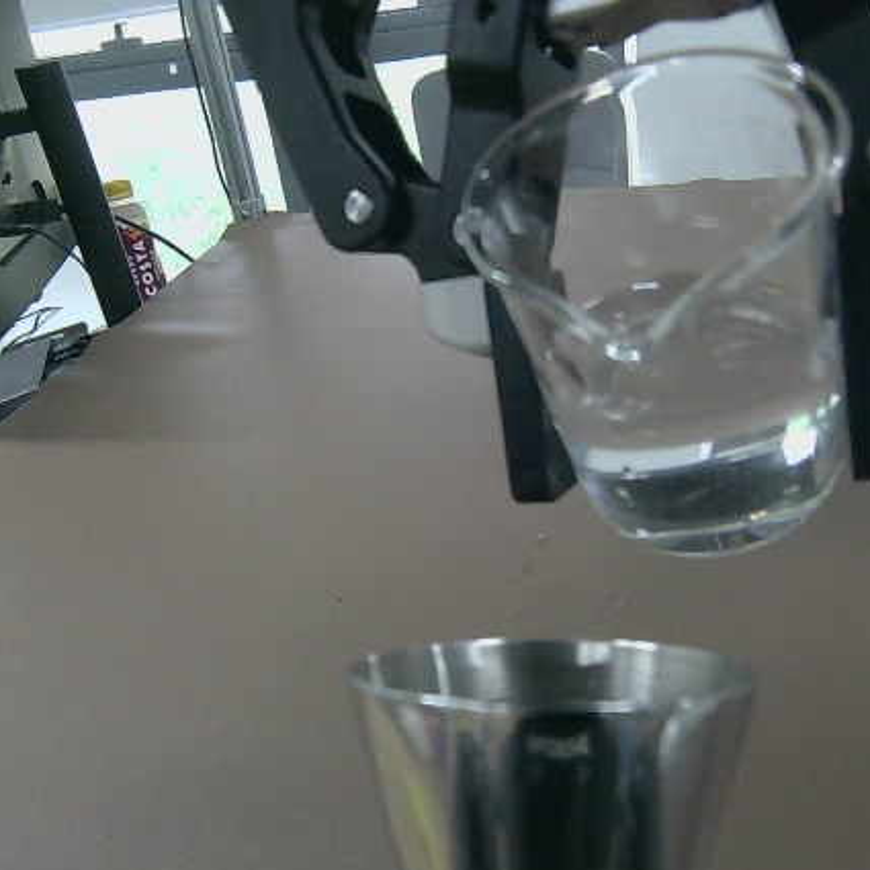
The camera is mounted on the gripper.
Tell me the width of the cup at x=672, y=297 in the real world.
Width-wise, the cup at x=672, y=297 comes in at 5 cm.
